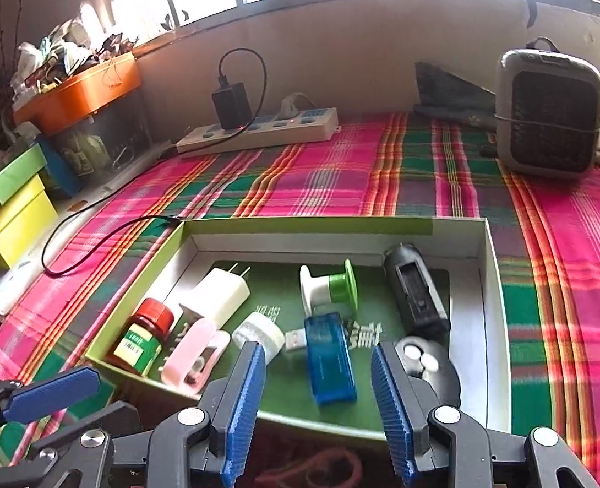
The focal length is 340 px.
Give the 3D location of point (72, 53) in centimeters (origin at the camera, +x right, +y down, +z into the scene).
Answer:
(-41.7, -35.5, 44.2)

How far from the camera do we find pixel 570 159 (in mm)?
252

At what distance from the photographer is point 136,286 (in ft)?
0.754

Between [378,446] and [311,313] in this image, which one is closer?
[378,446]

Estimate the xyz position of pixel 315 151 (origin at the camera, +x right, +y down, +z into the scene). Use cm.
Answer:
(1.9, -11.9, 42.3)

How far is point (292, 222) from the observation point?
0.248m

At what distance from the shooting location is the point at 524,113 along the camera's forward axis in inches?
10.03

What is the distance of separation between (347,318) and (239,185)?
232 millimetres

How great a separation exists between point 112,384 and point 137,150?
1.801ft

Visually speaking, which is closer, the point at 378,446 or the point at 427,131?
the point at 378,446

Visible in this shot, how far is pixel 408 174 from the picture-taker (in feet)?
1.082

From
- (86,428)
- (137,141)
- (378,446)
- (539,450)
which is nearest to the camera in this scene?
(539,450)

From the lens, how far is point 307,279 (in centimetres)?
19.9

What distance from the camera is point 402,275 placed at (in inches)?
7.68

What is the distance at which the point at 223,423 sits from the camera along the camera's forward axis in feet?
0.246

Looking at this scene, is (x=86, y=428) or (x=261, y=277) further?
(x=261, y=277)

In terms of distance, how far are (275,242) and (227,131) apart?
308mm

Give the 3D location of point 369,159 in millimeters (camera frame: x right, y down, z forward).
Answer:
(79, -98, 375)

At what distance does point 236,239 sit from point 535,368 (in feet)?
0.774

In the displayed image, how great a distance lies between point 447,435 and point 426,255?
17.5cm

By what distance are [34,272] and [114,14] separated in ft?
1.788

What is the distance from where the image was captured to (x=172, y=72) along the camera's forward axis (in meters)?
0.558

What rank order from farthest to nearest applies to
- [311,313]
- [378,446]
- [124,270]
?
[124,270] > [311,313] > [378,446]
